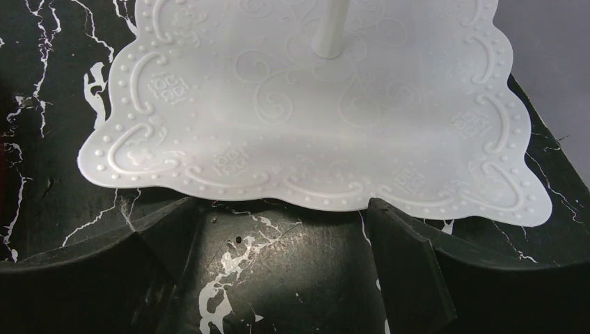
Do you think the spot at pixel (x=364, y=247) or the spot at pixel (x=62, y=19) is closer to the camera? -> I'd say the spot at pixel (x=364, y=247).
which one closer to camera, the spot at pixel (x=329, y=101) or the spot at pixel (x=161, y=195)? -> Closer: the spot at pixel (x=161, y=195)
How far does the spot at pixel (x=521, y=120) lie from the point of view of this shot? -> It's roughly 18.3 cm from the lens.
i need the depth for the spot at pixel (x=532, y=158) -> Approximately 20.2 cm.
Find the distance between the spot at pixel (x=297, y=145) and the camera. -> 18.0 cm, roughly.
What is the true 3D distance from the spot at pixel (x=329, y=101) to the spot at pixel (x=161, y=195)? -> approx 11.7 cm
